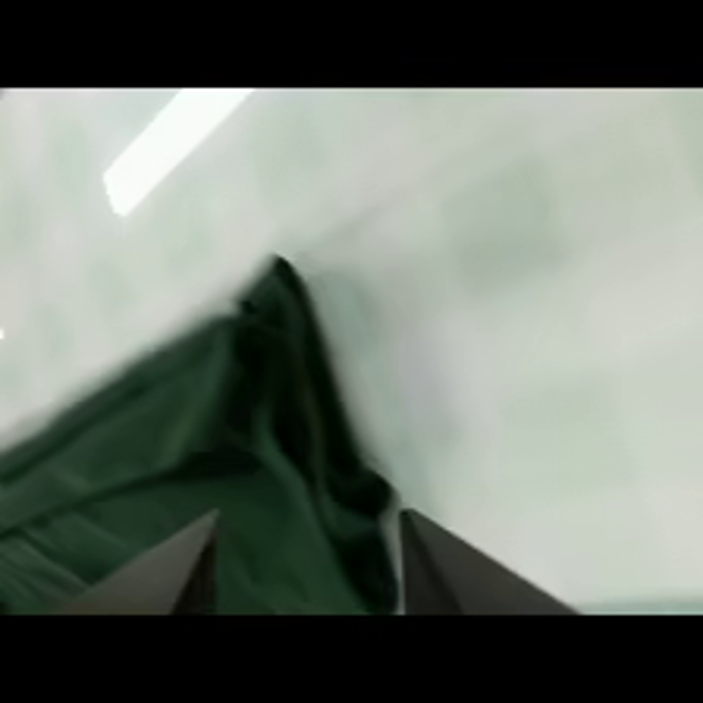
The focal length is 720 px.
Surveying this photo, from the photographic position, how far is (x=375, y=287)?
0.923 feet

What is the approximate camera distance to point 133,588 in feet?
0.461

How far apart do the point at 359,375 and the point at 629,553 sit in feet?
0.391

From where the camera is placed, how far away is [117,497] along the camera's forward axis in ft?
1.390

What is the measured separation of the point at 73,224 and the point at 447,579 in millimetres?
335

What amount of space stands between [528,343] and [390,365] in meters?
0.059

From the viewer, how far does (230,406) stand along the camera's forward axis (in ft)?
1.132

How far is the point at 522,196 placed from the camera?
0.769ft

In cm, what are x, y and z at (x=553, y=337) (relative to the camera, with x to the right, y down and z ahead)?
(8.2, -1.8, 23.6)

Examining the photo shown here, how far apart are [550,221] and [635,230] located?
2.6cm

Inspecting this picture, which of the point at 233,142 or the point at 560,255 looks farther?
the point at 233,142

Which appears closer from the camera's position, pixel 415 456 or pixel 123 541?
pixel 415 456

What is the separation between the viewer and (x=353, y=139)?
27.3 cm

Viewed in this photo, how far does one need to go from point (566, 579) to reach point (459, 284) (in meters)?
0.110

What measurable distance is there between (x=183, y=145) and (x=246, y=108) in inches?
1.79

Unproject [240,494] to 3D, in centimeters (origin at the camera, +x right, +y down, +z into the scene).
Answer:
(-3.2, 5.1, 35.7)

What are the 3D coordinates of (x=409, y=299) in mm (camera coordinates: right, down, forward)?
(39, -35, 271)

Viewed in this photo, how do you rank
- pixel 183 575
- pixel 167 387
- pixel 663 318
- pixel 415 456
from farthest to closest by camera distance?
pixel 167 387 → pixel 415 456 → pixel 663 318 → pixel 183 575

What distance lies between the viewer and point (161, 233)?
14.27 inches

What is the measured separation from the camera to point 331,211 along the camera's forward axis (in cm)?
28.8

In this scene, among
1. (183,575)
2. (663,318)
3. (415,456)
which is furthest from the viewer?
(415,456)

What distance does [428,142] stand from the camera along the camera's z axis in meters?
0.253

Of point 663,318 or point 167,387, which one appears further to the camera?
point 167,387
